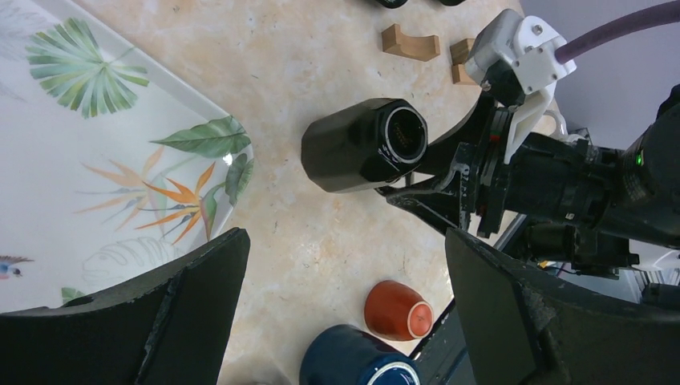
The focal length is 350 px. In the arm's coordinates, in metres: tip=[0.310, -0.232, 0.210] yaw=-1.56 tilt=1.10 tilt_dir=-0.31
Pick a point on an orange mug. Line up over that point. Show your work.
Orange mug: pixel (398, 312)
Going straight down, the gripper lands at: (233, 238)
Gap right in the image ~ 0.162 m
Gap up in the image ~ -0.074 m
Image right, in the arm's axes = (cos(yaw), sin(yaw)) = (cos(-1.56), sin(-1.56)) = (0.011, -1.000)
Image up, in the arm's axes = (-sin(yaw), cos(yaw)) = (1.000, 0.011)
Move = gap right * image right + gap up * image up = 0.162 * (0.011, -1.000) + (-0.074) * (1.000, 0.011) = (-0.072, -0.163) m
Target = tip + move = (0.310, -0.232) + (-0.072, -0.163) = (0.238, -0.395) m
Distance to move = sqrt((-0.072)**2 + (-0.163)**2) = 0.178 m
Lined up to begin with (within 0.02 m)? 0.178 >= 0.02, so no
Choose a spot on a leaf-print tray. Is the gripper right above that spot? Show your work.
Leaf-print tray: pixel (126, 156)
Going straight down, the gripper lands at: (233, 238)
Gap right in the image ~ -0.087 m
Gap up in the image ~ 0.063 m
Image right, in the arm's axes = (cos(yaw), sin(yaw)) = (cos(-1.56), sin(-1.56)) = (0.011, -1.000)
Image up, in the arm's axes = (-sin(yaw), cos(yaw)) = (1.000, 0.011)
Move = gap right * image right + gap up * image up = -0.087 * (0.011, -1.000) + 0.063 * (1.000, 0.011) = (0.062, 0.088) m
Target = tip + move = (0.310, -0.232) + (0.062, 0.088) = (0.372, -0.144) m
Distance to move = sqrt(0.062**2 + 0.088**2) = 0.108 m
Lined up (within 0.02 m)? 0.108 >= 0.02, so no
